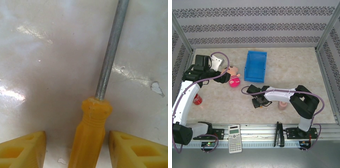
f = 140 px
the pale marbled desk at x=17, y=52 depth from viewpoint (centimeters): 7.8
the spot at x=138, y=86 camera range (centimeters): 8.7
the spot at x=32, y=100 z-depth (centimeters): 8.6
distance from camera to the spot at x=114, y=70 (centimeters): 8.4
